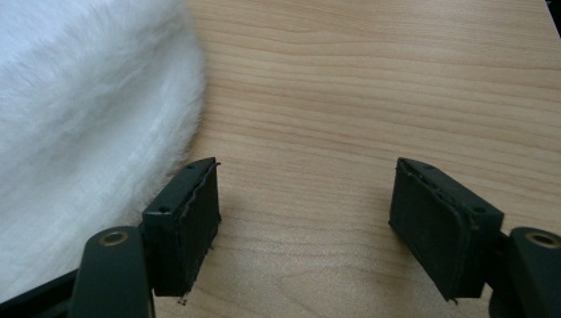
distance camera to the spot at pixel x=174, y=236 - 0.061 m.
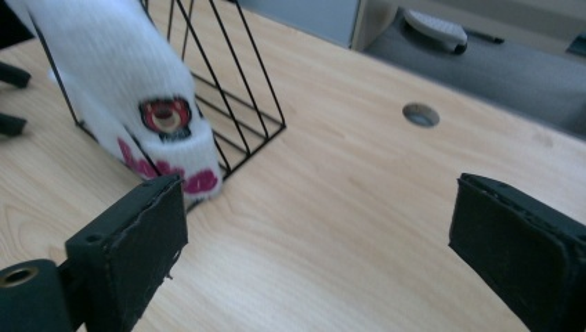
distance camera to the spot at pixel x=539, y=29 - 1.071 m.
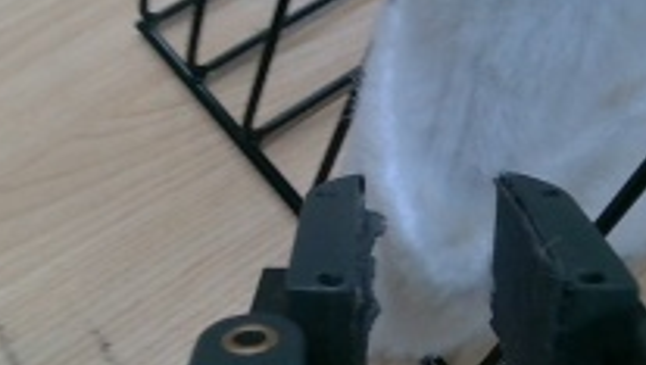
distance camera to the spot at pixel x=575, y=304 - 0.066 m.
